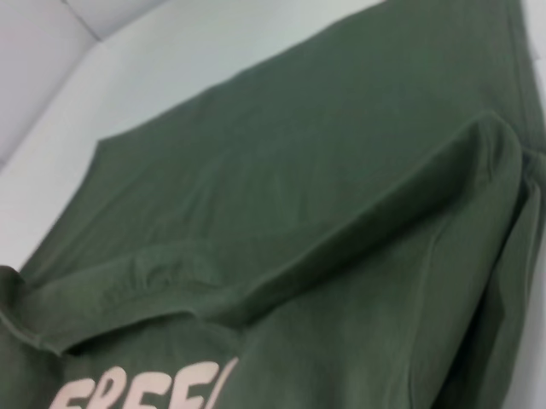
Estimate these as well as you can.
Question: Looking at this photo, what's the depth of the matching fold ridge at (375, 214)? No need to be exact. Don't use digits.
Answer: Twelve inches

Question: Estimate depth: pixel (441, 253). No need to be exact. Don't use digits.
Answer: Eleven inches

Question: Depth reading at pixel (399, 57)? No need to be exact. Don't use digits.
Answer: Seventeen inches

Question: Estimate depth: pixel (374, 34). No need to be exact. Don't use digits.
Answer: Eighteen inches

Question: How far from the camera would you say pixel (472, 98) is? No need to be exact. Don't use digits.
Answer: Fourteen inches

Question: If I'm looking through this camera, how far away is pixel (214, 246)? No need to be exact. Don't use digits.
Answer: Sixteen inches

